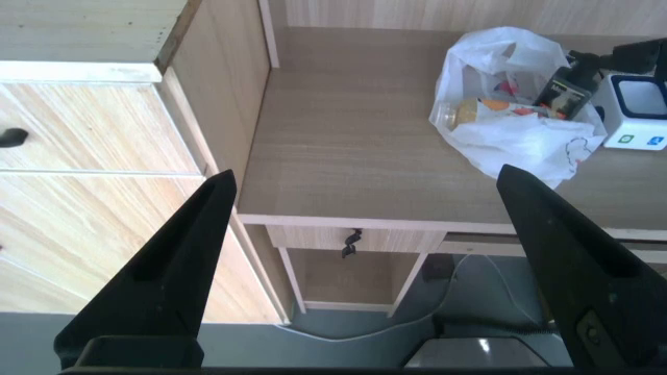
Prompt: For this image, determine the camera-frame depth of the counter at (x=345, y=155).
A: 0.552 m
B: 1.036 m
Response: A

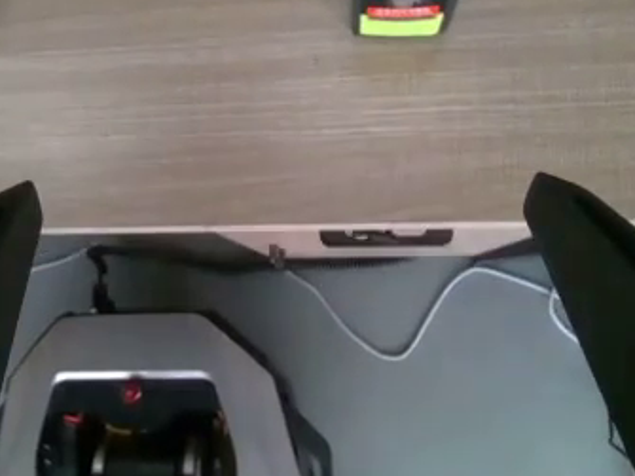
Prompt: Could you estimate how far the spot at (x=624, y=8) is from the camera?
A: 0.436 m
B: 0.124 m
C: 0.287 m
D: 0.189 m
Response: A

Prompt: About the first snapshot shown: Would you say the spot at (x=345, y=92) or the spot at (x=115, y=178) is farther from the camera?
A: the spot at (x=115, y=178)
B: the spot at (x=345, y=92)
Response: B

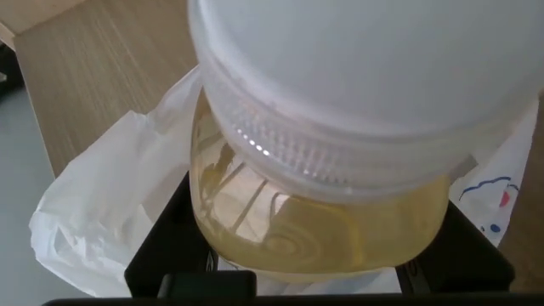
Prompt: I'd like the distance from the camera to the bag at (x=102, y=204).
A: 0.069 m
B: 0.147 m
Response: B

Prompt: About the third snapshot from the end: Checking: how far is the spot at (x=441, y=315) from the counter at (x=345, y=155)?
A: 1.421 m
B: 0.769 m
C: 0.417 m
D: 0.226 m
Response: B

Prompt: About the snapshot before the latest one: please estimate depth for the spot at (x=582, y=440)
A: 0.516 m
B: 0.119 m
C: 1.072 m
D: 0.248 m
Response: C

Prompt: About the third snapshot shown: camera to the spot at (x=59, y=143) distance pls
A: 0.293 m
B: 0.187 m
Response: A

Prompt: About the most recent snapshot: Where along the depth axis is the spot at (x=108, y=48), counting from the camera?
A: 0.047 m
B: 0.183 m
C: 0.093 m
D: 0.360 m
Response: D

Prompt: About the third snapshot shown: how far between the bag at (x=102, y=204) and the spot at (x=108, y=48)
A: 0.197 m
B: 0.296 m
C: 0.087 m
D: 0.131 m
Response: B

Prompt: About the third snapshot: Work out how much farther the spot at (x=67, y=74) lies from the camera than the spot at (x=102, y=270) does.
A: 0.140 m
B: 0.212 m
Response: B

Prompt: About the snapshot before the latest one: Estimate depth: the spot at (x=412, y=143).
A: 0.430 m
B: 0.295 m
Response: A

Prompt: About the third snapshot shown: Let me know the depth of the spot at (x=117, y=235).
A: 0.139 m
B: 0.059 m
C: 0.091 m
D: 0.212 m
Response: A

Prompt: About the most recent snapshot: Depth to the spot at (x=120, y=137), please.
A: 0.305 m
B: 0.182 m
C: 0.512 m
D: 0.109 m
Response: B

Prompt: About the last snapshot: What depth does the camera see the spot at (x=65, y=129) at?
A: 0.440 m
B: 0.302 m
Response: B

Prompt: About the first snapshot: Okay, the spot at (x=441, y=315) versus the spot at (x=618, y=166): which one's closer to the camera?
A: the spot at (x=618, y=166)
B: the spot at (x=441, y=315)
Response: A

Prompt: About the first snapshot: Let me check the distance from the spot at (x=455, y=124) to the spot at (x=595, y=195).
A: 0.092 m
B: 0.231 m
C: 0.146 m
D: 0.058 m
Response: B

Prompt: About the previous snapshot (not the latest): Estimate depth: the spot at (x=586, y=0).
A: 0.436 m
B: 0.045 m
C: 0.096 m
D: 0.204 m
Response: A

